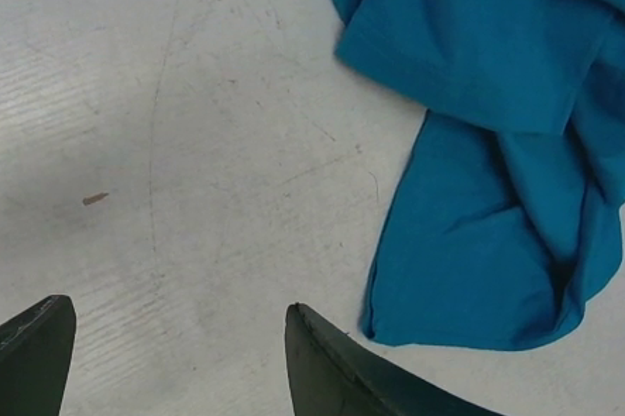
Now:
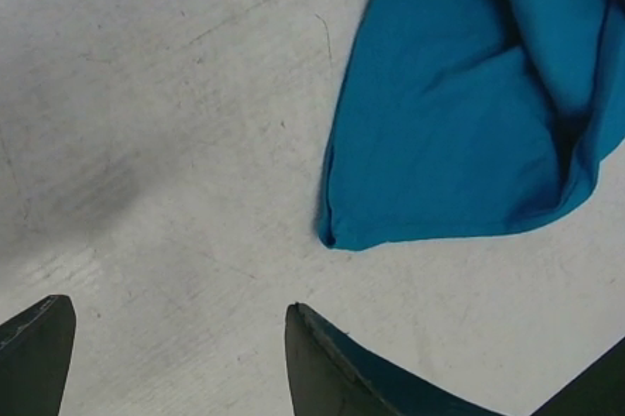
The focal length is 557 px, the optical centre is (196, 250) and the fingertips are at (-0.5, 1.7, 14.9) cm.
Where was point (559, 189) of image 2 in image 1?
[555, 318]
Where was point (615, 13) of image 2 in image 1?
[593, 190]
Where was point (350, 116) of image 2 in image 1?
[390, 243]
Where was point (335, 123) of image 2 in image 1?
[378, 247]
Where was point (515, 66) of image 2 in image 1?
[516, 221]
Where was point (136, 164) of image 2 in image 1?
[236, 260]
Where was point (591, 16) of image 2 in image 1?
[574, 190]
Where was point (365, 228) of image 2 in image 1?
[399, 329]
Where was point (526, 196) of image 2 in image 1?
[530, 321]
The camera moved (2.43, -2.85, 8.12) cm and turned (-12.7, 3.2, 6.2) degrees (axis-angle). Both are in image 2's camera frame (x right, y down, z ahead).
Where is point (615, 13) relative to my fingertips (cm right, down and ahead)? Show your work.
Match in image 1: (593, 190)
Lens distortion: small
Without the rotation = (593, 190) rotated by (12.7, -3.2, -6.2) degrees = (553, 22)
Parallax in x = 553 - 615 = -62 px
Pixels from centre = 553 - 196 = 357 px
Depth = (focal length * move right - pixels from centre * move ahead) / parallax = (557 * 2.43 - 357 * 8.12) / (-62) = (1353.51 - 2898.84) / (-62) = -1545.33 / (-62) = 24.9 cm
Right of the camera ≈ 19.0 cm
Down from the camera ≈ -10.8 cm
From the fingertips = (right, down, depth) - fingertips = (19.0, -10.8, 24.9) - (-0.5, 1.7, 14.9) = (19.5, -12.5, 10.0) cm
Between the fingers? no
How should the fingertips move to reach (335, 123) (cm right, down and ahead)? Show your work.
Match in image 1: (378, 247)
Lens distortion: small, but the point shifts too little to triangulate reliably
Depth ≈ 23.2 cm
Right of the camera = (x - centre x) * depth / focal length = (335 - 196) * 23.2 / 557 = 5.8 cm
Down from the camera = (y - centre y) * depth / focal length = (123 - 250) * 23.2 / 557 = -5.3 cm
From the fingertips = (right, down, depth) - fingertips = (5.8, -5.3, 23.2) - (-0.5, 1.7, 14.9) = (6.3, -7.0, 8.3) cm
Between the fingers? no
